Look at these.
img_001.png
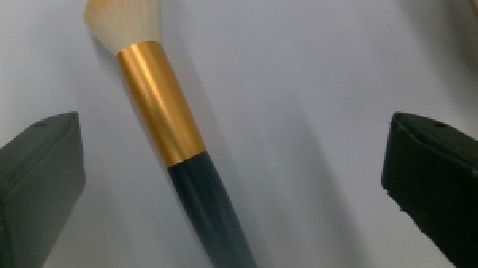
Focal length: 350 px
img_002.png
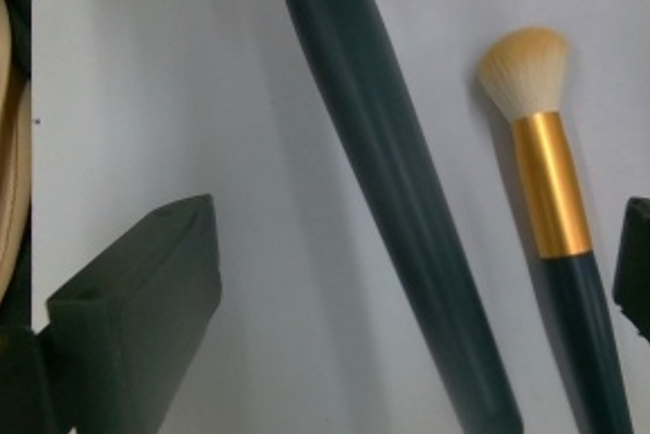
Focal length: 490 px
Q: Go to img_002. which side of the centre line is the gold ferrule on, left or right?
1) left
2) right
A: 2
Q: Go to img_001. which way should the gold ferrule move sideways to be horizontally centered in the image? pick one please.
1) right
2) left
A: 1
